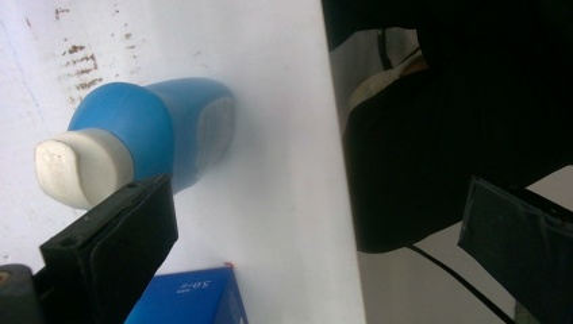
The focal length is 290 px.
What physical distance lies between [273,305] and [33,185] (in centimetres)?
30.7

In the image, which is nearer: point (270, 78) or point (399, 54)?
point (270, 78)

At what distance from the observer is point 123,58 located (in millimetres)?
285

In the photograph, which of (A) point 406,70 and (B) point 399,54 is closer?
(A) point 406,70

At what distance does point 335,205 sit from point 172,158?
21.0 cm

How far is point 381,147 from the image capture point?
42.2 centimetres

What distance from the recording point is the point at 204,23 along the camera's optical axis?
27.4cm

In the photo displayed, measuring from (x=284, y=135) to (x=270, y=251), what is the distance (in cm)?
13.5

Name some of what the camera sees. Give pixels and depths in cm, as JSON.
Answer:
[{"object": "blue bottle", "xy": [162, 127], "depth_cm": 14.2}, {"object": "white cap", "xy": [77, 165], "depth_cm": 10.6}]

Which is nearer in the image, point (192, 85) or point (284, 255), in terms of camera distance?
point (192, 85)

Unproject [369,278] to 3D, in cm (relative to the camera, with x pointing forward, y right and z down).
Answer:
(109.5, 31.7, 44.1)

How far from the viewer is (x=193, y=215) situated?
0.325 m

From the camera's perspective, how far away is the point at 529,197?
0.238ft

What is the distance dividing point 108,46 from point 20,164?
0.168m

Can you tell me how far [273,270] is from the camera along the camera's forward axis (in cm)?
34.0

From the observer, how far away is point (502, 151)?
1.286 feet

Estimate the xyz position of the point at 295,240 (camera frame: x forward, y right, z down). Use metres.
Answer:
(0.329, 0.011, 0.089)

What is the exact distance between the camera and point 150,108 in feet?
0.456
